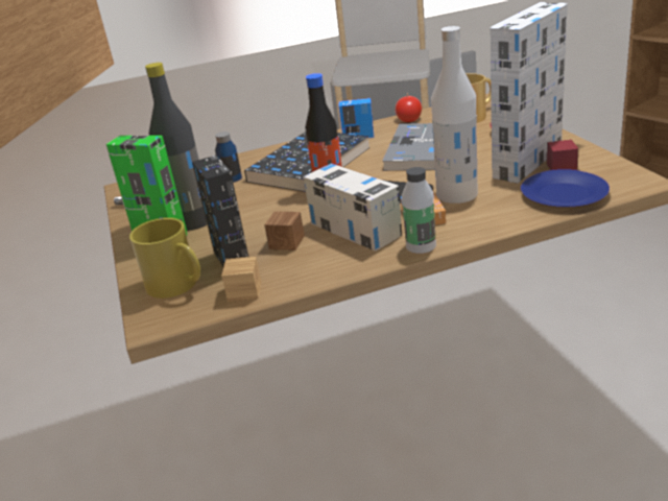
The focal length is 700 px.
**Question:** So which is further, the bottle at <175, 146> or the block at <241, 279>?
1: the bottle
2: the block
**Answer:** 1

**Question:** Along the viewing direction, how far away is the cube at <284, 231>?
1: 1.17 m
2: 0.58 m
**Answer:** 1

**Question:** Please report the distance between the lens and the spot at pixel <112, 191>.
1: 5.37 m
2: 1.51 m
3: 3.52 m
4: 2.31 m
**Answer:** 2

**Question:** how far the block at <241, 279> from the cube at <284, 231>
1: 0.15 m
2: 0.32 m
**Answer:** 1

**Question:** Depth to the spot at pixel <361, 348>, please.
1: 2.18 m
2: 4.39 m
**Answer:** 1

